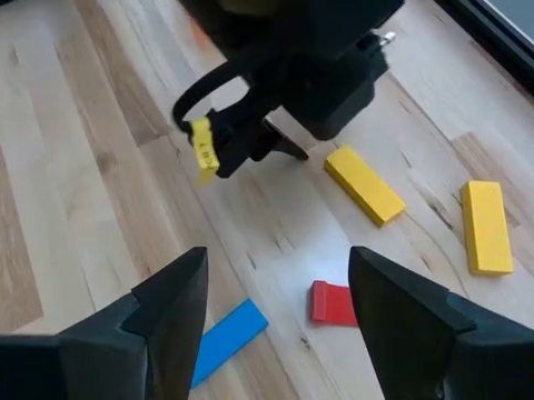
Does aligning the hand with the yellow block near (379, 201) involve moving right?
Yes.
End effector frame, image vertical: up or down toward the blue block near (244, 323)?
Down.
How far does the hand need to go straight ahead to be even with the blue block near (244, 323)?
~13.1 centimeters.
How far forward along the tool axis does the yellow block near (379, 201) sit relative to the gripper's fingertips?
~18.9 centimeters.
In the left-right direction, how far is the blue block near (244, 323) from the fingers?
1.0 centimeters left.
